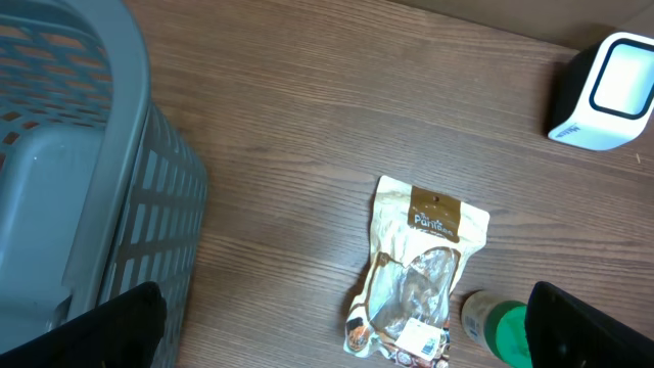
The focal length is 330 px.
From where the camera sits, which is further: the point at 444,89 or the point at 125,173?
the point at 444,89

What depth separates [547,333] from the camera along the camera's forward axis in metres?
0.081

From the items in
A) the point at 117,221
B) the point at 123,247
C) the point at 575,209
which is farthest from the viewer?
the point at 575,209

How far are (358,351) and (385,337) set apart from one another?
36mm

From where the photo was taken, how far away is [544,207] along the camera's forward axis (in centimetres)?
44.8

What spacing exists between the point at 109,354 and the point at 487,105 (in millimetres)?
500

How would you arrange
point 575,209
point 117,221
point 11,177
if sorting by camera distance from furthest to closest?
point 575,209 > point 11,177 > point 117,221

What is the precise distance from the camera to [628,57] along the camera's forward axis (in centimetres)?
38.7

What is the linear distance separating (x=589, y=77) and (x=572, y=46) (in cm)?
11.3

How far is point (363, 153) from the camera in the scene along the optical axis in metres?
0.448

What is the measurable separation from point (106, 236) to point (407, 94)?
1.324 ft

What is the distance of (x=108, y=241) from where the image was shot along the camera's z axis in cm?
15.0

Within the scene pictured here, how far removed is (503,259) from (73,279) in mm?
454

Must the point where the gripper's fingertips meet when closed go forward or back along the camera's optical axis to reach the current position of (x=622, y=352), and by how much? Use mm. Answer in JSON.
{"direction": "back", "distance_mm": 36}

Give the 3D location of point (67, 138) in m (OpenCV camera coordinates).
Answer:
(-0.324, -0.057, 0.407)

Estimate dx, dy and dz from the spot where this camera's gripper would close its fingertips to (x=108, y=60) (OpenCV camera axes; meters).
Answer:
(-0.107, -0.094, 0.066)

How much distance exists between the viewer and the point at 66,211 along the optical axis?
1.318 ft

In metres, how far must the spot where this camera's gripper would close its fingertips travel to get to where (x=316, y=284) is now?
0.341

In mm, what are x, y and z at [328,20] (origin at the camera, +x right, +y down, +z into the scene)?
(-1, -233, 471)

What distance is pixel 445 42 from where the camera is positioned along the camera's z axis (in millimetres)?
473

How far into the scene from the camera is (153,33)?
1.504 ft

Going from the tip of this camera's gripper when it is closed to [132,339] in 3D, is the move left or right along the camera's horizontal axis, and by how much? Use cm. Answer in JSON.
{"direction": "left", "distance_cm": 4.6}

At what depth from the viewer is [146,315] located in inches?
3.15

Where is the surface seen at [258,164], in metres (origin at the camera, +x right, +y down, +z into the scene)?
(-0.094, -0.028, 0.440)

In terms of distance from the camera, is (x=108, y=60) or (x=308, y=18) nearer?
(x=108, y=60)
